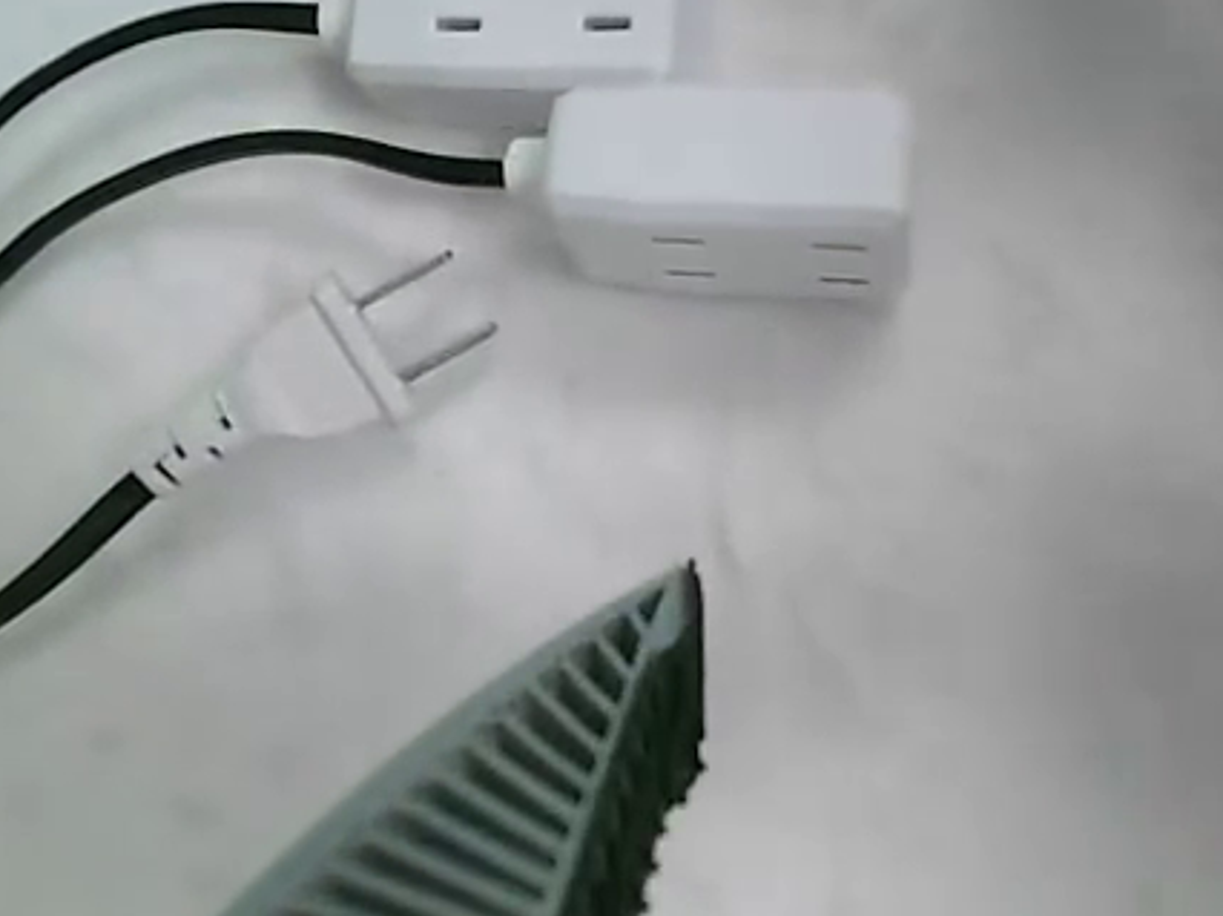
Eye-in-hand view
Please estimate the real-world length of the outlet block at x=724, y=193, taking its longest visible dimension. Use cm. Format: JSON
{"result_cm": 4.6}
How far off is the outlet block at x=724, y=193 from whoever took this picture, in cm? Format: JSON
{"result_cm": 15.7}
